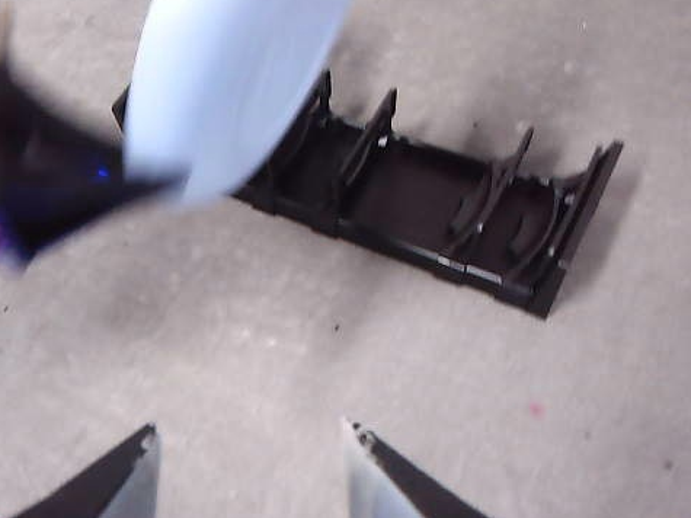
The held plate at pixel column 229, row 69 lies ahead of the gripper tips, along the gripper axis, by 0.217 metres.
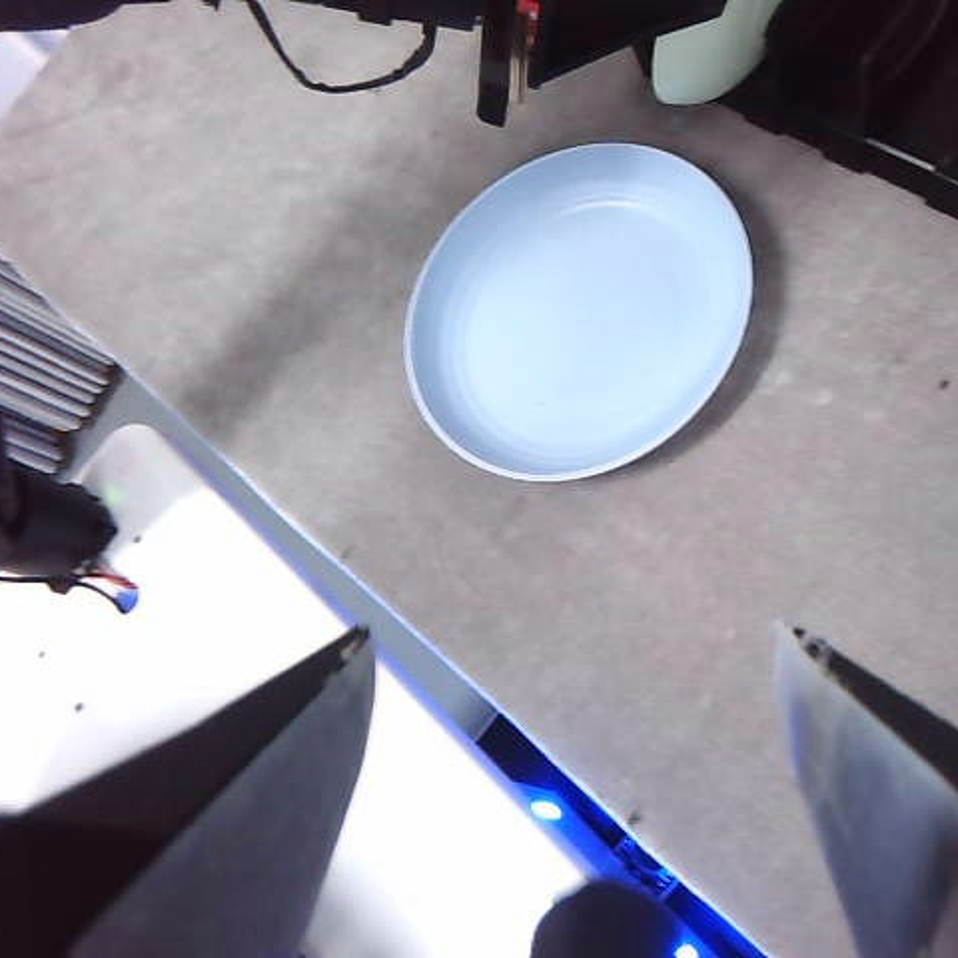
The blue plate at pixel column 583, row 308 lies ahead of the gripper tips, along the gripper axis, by 0.393 metres.
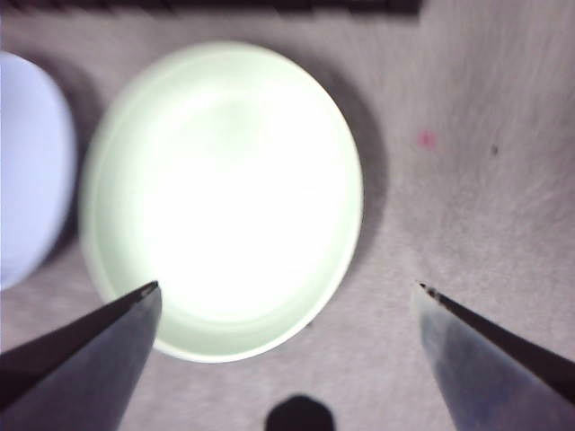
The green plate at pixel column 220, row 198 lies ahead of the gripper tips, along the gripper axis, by 0.153 metres.
